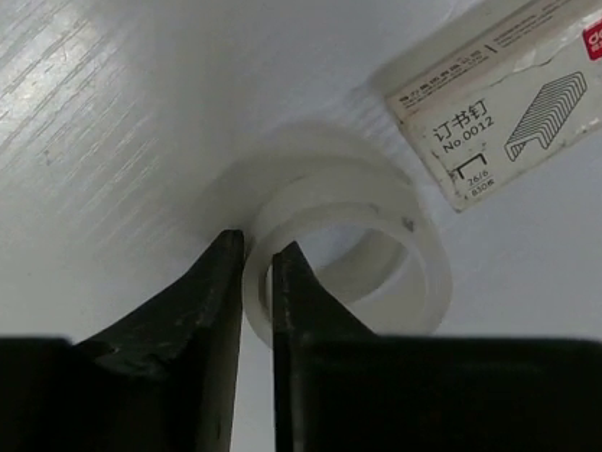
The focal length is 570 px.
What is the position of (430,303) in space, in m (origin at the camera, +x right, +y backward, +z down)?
(0.036, -0.159, 0.021)

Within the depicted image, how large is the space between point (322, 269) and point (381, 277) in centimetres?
1.7

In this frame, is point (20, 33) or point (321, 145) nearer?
point (20, 33)

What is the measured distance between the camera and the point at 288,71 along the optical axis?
0.129 metres

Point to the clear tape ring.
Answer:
(396, 230)

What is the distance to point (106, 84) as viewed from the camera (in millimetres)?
124

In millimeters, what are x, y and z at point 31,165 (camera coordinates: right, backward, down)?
(-64, -131, -14)

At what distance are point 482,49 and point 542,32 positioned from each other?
1.3 centimetres

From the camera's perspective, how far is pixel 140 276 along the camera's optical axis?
0.152m

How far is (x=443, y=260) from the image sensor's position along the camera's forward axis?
0.155 metres

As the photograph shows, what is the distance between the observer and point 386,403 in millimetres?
33

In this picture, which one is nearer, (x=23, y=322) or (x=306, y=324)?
(x=306, y=324)

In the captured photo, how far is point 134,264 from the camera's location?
0.493 ft

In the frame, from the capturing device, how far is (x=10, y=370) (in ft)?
0.108

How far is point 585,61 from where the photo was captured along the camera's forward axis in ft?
0.406

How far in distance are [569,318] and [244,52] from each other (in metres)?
0.134

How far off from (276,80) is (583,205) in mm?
96

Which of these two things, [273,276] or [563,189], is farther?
[563,189]
